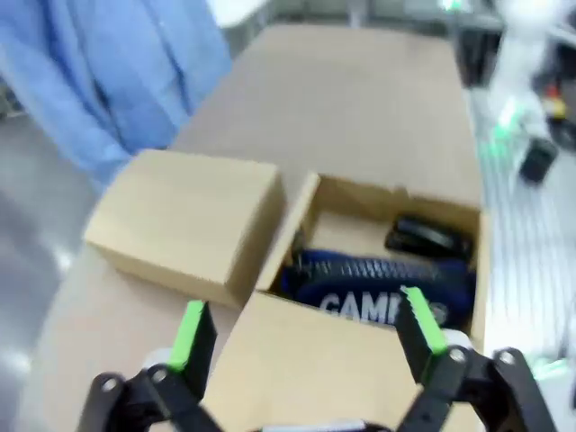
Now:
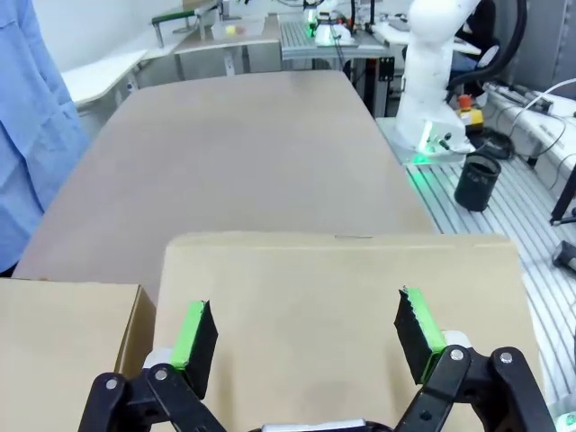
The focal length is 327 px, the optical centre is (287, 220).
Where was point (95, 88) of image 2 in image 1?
[231, 17]
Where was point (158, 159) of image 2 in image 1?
[288, 89]
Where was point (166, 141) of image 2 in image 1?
[295, 75]
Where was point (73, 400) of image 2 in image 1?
[223, 221]
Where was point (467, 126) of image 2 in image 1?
[548, 114]
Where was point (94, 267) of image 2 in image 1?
[233, 157]
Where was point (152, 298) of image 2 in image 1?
[274, 182]
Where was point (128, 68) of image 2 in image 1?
[260, 3]
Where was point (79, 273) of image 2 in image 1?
[221, 159]
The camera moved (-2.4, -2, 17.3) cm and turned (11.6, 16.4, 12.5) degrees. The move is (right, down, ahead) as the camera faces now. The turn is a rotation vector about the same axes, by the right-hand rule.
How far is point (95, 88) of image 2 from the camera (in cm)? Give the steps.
In image 1: (231, 17)
Lens distortion: too large to triangulate
Depth by eye ≈ 89.8 cm
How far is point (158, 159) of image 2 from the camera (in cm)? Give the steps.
In image 1: (288, 89)
Lens distortion: too large to triangulate
Depth by eye ≈ 52.9 cm
